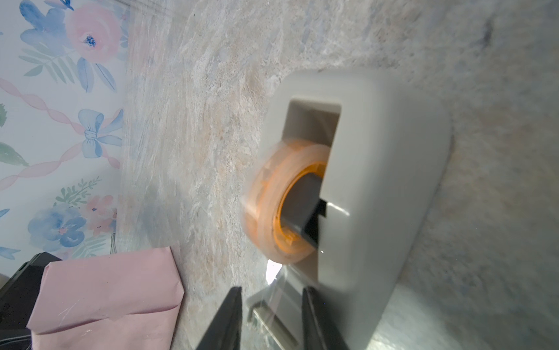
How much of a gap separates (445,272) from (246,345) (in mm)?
162

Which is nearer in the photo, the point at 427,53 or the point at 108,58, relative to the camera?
the point at 427,53

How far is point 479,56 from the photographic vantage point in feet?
0.27

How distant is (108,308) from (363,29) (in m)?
0.33

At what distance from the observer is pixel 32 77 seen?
564 mm

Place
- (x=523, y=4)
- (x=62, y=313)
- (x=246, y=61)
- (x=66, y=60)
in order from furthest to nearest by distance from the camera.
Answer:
1. (x=66, y=60)
2. (x=62, y=313)
3. (x=246, y=61)
4. (x=523, y=4)

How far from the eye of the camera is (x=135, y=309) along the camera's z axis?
0.799 ft

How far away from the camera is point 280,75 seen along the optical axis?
159 millimetres

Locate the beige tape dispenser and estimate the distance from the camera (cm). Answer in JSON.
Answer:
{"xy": [383, 180], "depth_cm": 6.4}

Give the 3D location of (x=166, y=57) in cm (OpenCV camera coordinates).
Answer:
(-18.4, -17.8, 35.3)

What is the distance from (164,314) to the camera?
0.851 feet

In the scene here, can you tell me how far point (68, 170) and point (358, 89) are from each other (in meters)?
0.90

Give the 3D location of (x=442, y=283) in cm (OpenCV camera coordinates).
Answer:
(6.3, 3.9, 8.9)

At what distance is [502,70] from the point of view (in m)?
0.08

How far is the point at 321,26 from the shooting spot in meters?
0.13

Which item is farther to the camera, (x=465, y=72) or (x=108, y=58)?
(x=108, y=58)

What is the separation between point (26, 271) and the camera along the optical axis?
0.29m

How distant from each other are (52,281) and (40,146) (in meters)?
0.60
